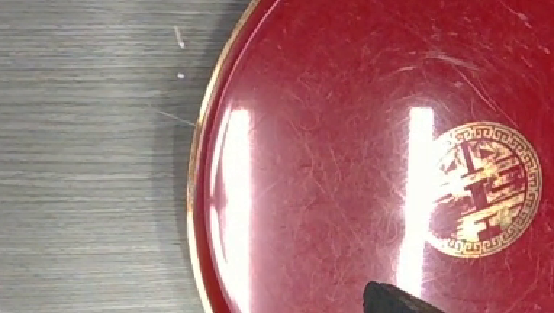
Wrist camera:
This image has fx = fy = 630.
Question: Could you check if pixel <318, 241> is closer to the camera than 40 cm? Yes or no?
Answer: Yes.

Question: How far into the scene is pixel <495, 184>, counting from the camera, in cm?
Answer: The camera is 34.0 cm from pixel <495, 184>.

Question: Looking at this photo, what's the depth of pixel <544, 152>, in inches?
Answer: Roughly 13.5 in from the viewpoint.

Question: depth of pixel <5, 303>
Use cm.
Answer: It's about 28.9 cm away.

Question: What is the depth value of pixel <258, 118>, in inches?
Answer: Approximately 12.1 in.

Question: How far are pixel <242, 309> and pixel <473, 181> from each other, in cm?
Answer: ~13.5 cm

